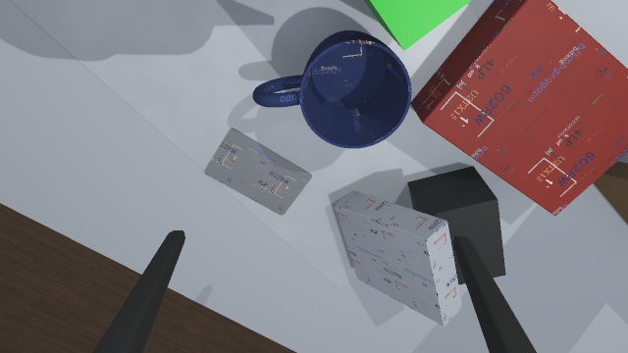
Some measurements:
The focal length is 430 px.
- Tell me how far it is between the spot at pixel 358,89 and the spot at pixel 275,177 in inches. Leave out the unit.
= 4.4
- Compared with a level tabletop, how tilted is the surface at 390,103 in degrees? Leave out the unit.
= 86
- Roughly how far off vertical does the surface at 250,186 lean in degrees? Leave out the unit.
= 90
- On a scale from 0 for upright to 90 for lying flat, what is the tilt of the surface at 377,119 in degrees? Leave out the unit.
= 4
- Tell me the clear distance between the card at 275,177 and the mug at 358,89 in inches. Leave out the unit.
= 2.2
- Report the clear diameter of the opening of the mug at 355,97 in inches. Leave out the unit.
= 2.8
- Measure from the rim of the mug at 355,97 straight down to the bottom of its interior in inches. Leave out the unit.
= 2.8
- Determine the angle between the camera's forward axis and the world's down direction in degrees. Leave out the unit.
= 28
